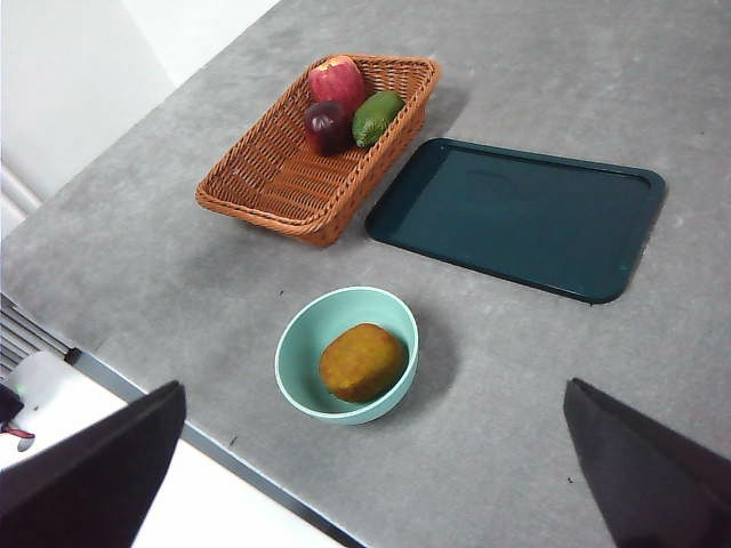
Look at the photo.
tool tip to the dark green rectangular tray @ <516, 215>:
42.8 cm
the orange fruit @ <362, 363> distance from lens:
40.9 cm
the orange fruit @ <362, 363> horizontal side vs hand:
left
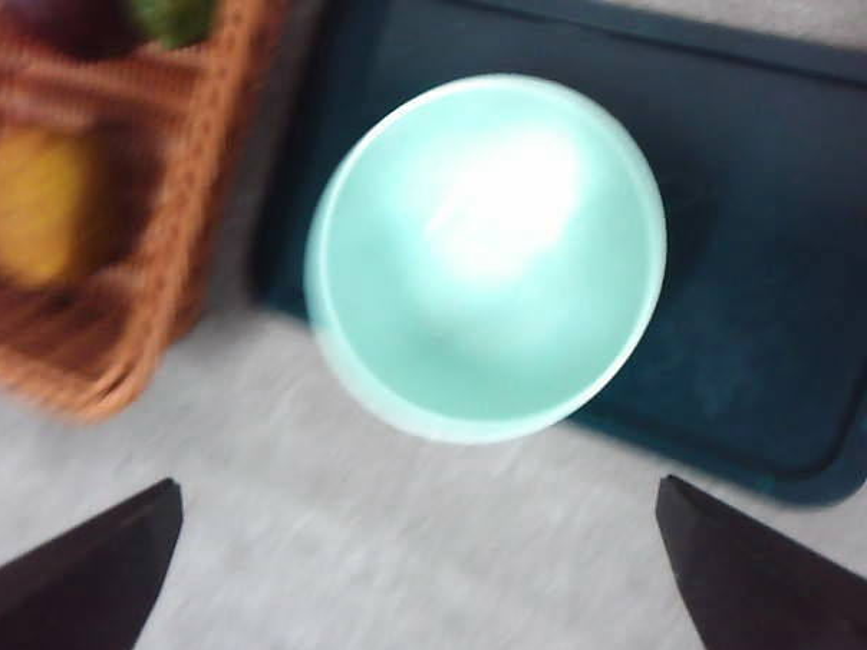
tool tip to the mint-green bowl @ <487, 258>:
16.6 cm
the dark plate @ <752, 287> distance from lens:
24.7 cm
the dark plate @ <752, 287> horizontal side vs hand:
right
